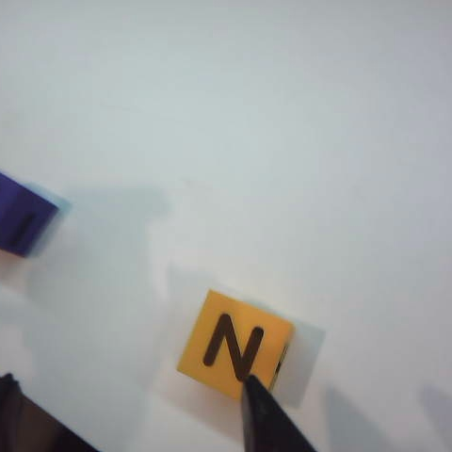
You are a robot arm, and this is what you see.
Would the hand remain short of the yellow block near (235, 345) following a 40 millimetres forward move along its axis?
yes
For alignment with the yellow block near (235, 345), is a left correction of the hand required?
no
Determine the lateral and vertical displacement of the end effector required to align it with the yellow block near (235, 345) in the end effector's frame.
right by 42 millimetres / down by 100 millimetres
